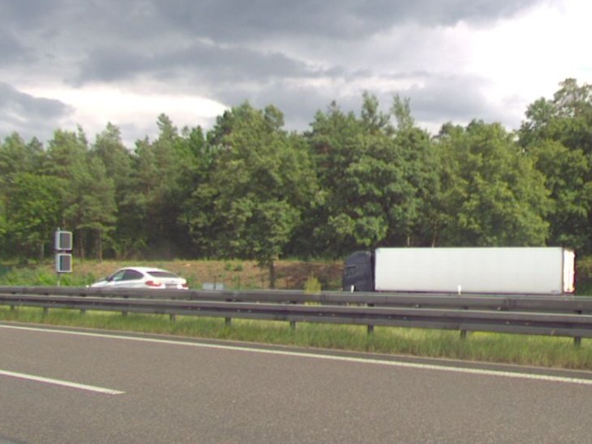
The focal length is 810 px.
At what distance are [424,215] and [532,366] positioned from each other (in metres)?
51.6

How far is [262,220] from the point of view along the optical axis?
66.2 m

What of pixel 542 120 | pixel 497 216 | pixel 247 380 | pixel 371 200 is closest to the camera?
pixel 247 380

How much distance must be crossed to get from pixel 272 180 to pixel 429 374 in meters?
56.8

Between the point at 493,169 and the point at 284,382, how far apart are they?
50769 mm

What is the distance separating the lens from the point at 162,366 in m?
12.2

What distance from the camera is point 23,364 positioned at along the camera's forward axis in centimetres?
1305

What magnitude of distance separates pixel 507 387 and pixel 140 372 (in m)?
5.17

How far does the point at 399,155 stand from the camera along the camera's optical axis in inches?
2501

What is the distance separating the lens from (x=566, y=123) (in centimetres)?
6806

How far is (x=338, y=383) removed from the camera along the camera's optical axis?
980cm

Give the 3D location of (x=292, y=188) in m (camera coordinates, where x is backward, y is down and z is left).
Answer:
(-67.81, -2.71, 0.17)

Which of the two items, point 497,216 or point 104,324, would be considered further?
point 497,216

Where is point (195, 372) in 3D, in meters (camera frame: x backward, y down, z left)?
(-11.16, 2.01, 1.35)

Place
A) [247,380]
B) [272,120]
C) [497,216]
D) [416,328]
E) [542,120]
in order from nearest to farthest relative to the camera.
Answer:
[247,380], [416,328], [497,216], [272,120], [542,120]

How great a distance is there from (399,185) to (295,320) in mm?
47915

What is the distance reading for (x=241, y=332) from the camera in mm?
16073

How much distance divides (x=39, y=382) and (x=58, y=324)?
1067 cm

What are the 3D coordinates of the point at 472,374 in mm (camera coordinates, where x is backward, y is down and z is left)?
(-10190, 1926, -2285)

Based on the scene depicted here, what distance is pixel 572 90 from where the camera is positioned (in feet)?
254

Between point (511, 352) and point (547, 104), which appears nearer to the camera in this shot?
point (511, 352)

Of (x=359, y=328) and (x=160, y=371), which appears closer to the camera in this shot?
(x=160, y=371)

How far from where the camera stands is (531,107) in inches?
3033
